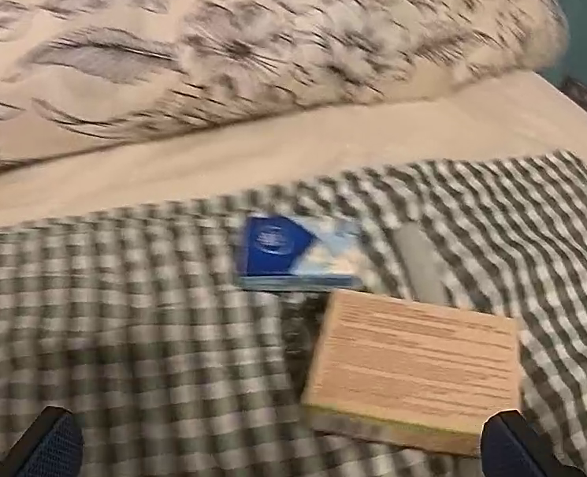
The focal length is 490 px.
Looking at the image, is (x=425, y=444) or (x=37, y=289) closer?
(x=425, y=444)

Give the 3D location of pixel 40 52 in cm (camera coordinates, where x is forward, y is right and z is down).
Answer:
(31.7, -19.1, -14.6)

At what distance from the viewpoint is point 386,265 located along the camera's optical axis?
0.318 m

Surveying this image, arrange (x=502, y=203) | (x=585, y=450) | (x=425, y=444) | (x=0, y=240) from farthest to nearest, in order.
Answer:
1. (x=502, y=203)
2. (x=0, y=240)
3. (x=585, y=450)
4. (x=425, y=444)

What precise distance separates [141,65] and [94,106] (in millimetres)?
49

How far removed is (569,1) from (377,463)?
5.334ft

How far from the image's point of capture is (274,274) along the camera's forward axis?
0.947 feet

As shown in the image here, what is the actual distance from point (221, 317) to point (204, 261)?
4.7 centimetres

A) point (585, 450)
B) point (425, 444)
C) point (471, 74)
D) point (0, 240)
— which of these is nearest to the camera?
point (425, 444)

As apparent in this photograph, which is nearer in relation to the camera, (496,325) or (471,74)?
(496,325)

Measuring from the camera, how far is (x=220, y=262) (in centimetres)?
31.5

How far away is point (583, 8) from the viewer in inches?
50.95

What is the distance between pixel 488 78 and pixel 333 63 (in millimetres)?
260

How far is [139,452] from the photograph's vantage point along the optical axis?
0.722 ft

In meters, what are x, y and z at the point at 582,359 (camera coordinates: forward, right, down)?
(0.273, 0.191, 0.076)

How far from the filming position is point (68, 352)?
252 mm

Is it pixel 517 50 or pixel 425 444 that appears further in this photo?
pixel 517 50

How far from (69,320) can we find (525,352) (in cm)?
28.6

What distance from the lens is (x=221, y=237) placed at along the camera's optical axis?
329mm

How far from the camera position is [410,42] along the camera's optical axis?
450 millimetres

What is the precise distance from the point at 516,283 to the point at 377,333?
13.2 centimetres

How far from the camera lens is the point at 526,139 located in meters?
0.463

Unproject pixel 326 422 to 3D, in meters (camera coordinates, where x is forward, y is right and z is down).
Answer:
(0.219, 0.016, 0.087)
